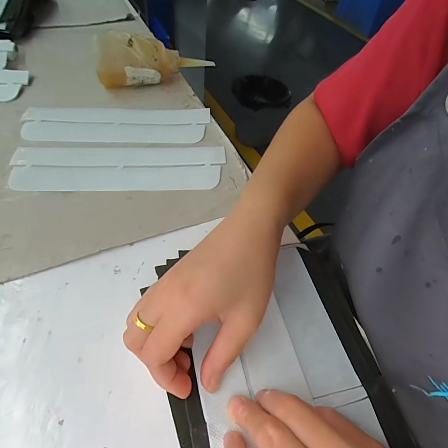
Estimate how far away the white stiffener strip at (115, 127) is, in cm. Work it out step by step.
Edge pixels: (21, 126), (205, 125)
True span ≈ 22.8 cm
Span in pixels = sqrt((205 - 21)^2 + (126 - 125)^2) = 184 px
Focal length ≈ 310 px
Distance from the camera = focal length * true span / span in pixels = 310 * 22.8 / 184 = 38.4 cm
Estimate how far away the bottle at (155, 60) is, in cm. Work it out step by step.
Edge pixels: (96, 65), (215, 64)
True span ≈ 16.9 cm
Span in pixels = sqrt((215 - 96)^2 + (65 - 64)^2) = 119 px
Distance from the camera = focal length * true span / span in pixels = 310 * 16.9 / 119 = 44.0 cm
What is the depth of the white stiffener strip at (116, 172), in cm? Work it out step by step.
Edge pixels: (12, 169), (219, 169)
True span ≈ 22.8 cm
Span in pixels = 219 - 12 = 207 px
Distance from the camera = focal length * true span / span in pixels = 310 * 22.8 / 207 = 34.1 cm
